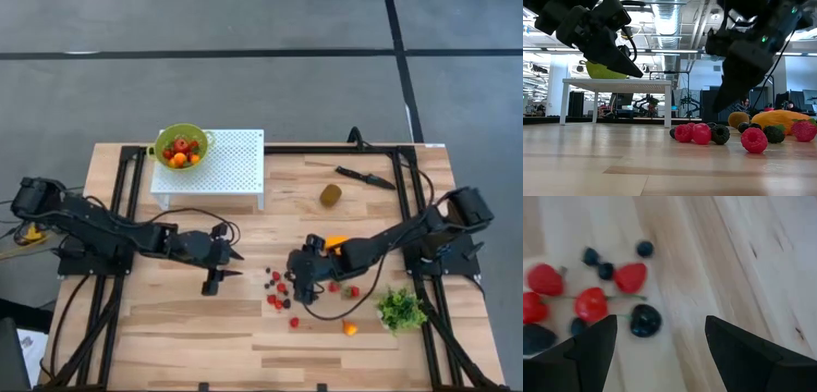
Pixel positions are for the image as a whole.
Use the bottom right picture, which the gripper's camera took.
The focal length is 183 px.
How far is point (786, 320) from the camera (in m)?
0.149
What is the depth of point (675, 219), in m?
0.170
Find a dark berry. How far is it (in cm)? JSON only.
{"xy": [645, 320], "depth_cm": 12.7}
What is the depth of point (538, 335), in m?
0.127
